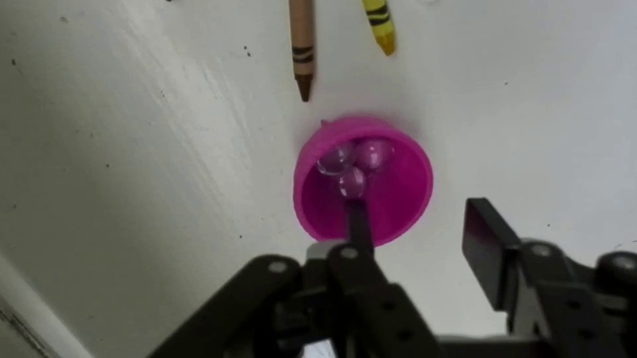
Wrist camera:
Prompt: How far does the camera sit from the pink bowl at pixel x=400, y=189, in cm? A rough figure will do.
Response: 22 centimetres

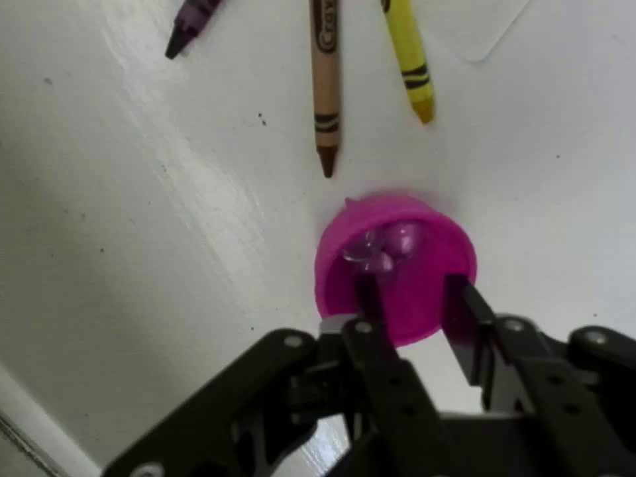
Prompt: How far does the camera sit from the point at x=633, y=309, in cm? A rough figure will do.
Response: 25 centimetres

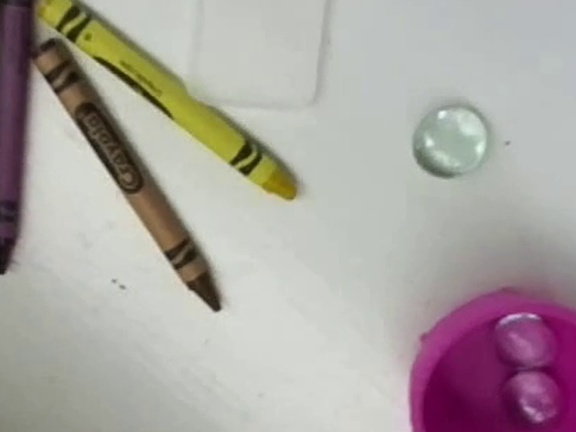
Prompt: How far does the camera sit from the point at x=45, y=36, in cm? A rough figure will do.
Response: 29 centimetres

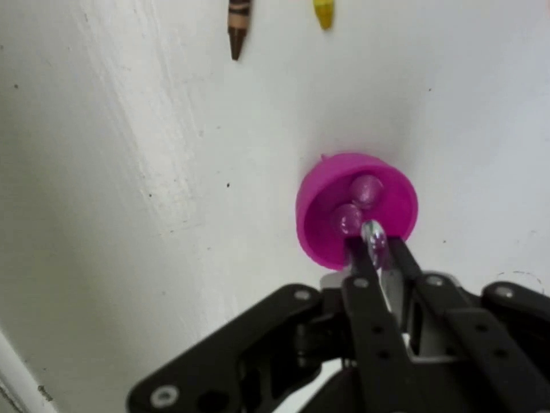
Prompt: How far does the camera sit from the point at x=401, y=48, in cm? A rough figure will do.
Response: 19 centimetres

